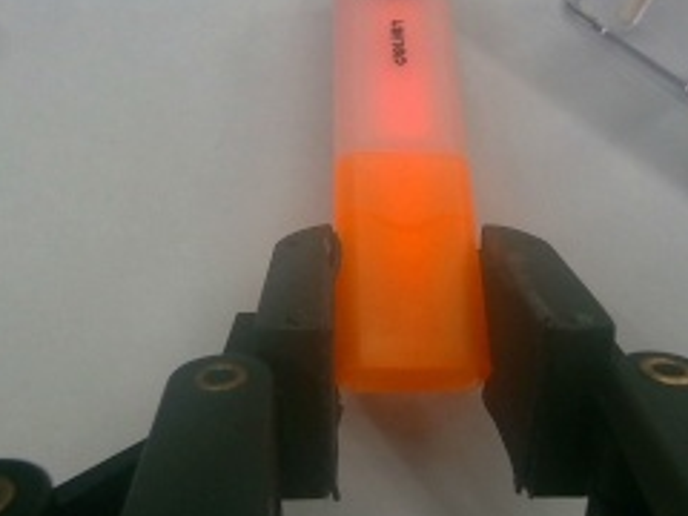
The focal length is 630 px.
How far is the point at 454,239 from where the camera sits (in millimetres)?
98

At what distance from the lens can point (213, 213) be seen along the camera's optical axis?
135 millimetres

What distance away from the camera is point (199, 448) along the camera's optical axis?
0.061m

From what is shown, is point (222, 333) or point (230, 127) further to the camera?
point (230, 127)

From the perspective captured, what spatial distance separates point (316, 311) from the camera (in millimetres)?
78

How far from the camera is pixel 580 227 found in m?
0.131

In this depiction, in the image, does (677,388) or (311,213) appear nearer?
(677,388)

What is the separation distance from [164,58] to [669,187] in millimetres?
123

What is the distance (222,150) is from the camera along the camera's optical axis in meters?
0.143

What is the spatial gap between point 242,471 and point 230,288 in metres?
0.071

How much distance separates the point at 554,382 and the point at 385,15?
0.284ft

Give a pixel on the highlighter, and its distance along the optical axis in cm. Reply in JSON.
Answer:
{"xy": [402, 156], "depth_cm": 10.6}

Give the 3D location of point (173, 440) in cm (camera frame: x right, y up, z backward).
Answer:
(-1.7, -1.8, -6.1)

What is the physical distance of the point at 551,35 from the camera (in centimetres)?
16.0

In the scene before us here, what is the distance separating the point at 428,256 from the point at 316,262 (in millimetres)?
18

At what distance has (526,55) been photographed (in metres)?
0.157

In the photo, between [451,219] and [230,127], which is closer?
[451,219]

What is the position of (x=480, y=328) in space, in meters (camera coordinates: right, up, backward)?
(0.020, -0.010, -0.092)
